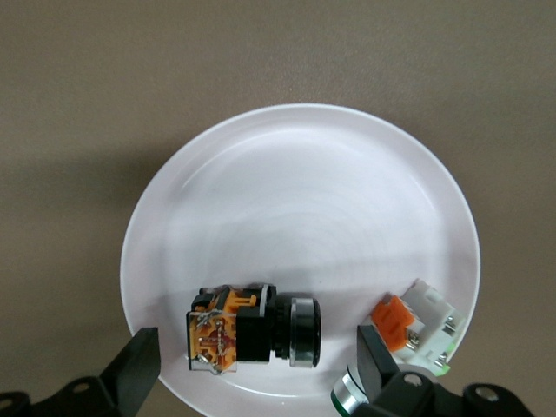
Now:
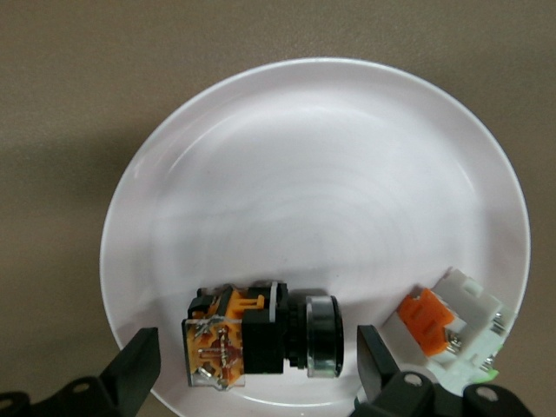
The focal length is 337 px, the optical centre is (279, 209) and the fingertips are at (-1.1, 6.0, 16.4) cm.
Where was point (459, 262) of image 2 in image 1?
[423, 274]
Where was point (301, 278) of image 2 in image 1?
[288, 282]
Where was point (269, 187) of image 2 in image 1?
[265, 204]
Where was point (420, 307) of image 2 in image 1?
[389, 311]
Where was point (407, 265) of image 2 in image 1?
[379, 275]
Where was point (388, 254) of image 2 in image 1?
[364, 264]
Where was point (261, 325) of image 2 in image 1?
[252, 319]
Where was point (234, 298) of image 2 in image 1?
[230, 296]
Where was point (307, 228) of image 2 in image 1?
[295, 239]
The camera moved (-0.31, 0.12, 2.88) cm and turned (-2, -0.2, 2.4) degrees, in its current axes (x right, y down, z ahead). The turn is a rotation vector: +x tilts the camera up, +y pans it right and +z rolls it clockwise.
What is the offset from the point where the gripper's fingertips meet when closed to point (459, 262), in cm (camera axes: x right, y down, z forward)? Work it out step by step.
In image 1: (423, 274)
Lens distortion: small
Corrected for the turn = (423, 274) rotated by (2, 0.2, -2.4) degrees = (426, 256)
Parallax in x = 426 - 459 = -33 px
Pixels from centre = 426 - 279 = 147 px
Depth = (focal length * move right - pixels from centre * move ahead) / parallax = (337 * (-0.31) - 147 * 2.88) / (-33) = (-104.47 - 423.36) / (-33) = -527.83 / (-33) = 16.0 cm
Right of the camera = (x - centre x) * depth / focal length = (459 - 279) * 16.0 / 337 = 8.5 cm
Down from the camera = (y - centre y) * depth / focal length = (262 - 209) * 16.0 / 337 = 2.5 cm
From the fingertips = (right, down, depth) - fingertips = (8.5, 2.5, 16.0) - (-1.1, 6.0, 16.4) = (9.6, -3.5, -0.4) cm
Between the fingers? no
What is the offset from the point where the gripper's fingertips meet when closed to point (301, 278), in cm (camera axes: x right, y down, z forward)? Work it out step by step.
In image 1: (288, 282)
Lens distortion: small
Corrected for the turn = (288, 282) rotated by (2, 0.2, -2.4) degrees = (292, 269)
Parallax in x = 292 - 301 = -9 px, too small to triangulate
Estimated depth: about 16.1 cm
Right of the camera = (x - centre x) * depth / focal length = (301 - 279) * 16.1 / 337 = 1.1 cm
Down from the camera = (y - centre y) * depth / focal length = (278 - 209) * 16.1 / 337 = 3.3 cm
From the fingertips = (right, down, depth) - fingertips = (1.1, 3.3, 16.1) - (-1.1, 6.0, 16.4) = (2.2, -2.7, -0.3) cm
Between the fingers? no
